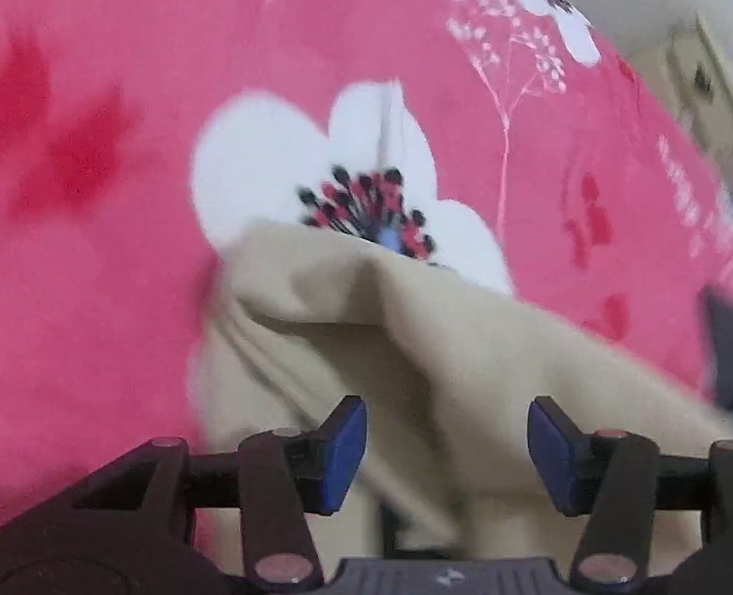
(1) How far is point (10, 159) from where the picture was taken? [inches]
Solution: 7.3 inches
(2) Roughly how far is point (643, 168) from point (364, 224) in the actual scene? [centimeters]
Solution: 47.7 centimeters
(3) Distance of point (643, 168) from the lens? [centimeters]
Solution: 61.0 centimeters
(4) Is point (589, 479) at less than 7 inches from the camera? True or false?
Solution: true
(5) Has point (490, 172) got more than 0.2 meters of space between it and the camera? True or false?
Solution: true
